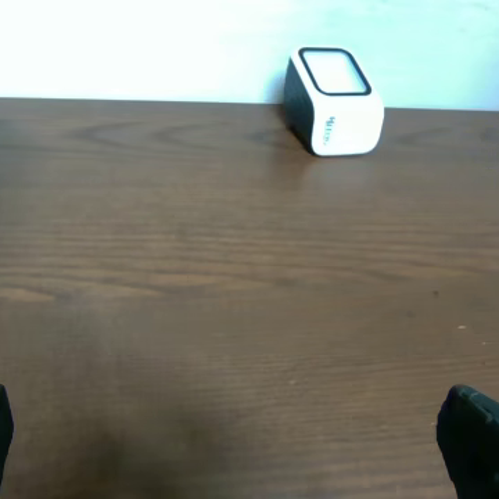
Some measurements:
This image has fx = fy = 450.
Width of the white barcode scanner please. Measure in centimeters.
11.5 cm
